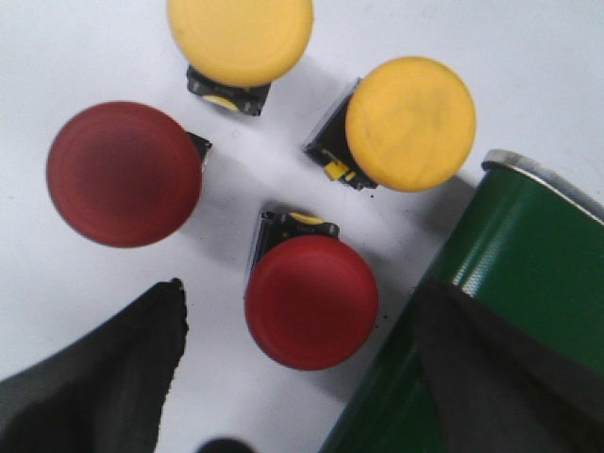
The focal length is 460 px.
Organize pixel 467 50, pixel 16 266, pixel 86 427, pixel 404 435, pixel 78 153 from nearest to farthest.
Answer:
pixel 86 427
pixel 78 153
pixel 404 435
pixel 16 266
pixel 467 50

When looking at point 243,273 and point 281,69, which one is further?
point 243,273

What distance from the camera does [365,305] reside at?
0.432 ft

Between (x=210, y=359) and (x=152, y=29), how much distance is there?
0.140 meters

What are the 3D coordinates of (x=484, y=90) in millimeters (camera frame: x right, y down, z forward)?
(83, -53, 212)

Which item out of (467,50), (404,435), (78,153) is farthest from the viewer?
(467,50)

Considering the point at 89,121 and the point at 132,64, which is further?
the point at 132,64

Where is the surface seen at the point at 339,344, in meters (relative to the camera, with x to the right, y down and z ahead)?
(0.010, 0.039, 0.131)

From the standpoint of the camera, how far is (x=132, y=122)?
119 mm

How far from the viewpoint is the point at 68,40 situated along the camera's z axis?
184 millimetres

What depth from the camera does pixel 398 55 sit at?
0.205 metres

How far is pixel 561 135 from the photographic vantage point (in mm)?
220

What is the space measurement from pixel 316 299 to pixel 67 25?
0.147 m

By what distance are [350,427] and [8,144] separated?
165 millimetres

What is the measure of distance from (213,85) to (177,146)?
43 mm

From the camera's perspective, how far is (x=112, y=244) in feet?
0.401

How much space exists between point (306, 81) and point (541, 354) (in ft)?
0.487

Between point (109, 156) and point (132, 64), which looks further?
point (132, 64)

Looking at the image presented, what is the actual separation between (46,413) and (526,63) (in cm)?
22.5

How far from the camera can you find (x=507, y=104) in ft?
0.704

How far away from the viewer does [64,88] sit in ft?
0.608

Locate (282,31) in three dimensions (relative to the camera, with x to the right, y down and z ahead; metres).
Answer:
(-0.005, -0.046, 0.123)

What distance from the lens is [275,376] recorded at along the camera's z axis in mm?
207
